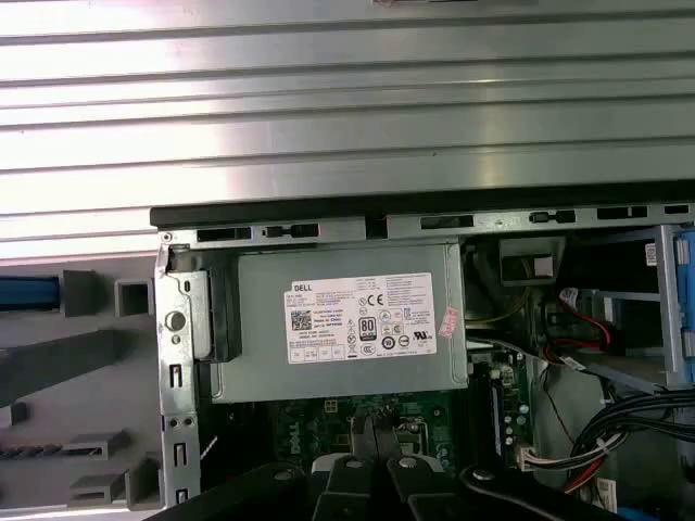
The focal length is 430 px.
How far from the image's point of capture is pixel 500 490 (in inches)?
3.76

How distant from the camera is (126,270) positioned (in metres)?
0.375

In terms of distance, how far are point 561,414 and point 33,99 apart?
53.9cm

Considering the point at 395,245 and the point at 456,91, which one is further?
the point at 456,91

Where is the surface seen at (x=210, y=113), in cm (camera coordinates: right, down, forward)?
(-12.2, -13.7, 38.4)

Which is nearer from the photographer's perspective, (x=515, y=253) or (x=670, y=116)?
(x=515, y=253)

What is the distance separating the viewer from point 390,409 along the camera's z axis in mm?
360

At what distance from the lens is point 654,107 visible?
391mm

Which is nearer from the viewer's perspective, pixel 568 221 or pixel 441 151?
pixel 568 221

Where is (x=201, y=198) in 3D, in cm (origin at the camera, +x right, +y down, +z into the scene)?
(-12.8, -6.1, 38.2)

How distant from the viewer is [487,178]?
1.272ft

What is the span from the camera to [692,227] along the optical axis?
0.225 metres

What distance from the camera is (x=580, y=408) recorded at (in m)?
0.362

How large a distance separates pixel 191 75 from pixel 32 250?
0.211m

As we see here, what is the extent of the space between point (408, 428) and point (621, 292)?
0.193 metres

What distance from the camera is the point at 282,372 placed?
22.2 cm

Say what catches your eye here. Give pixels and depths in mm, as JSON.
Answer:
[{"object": "power supply", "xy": [342, 327], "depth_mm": 223}]

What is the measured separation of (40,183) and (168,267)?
0.261 metres
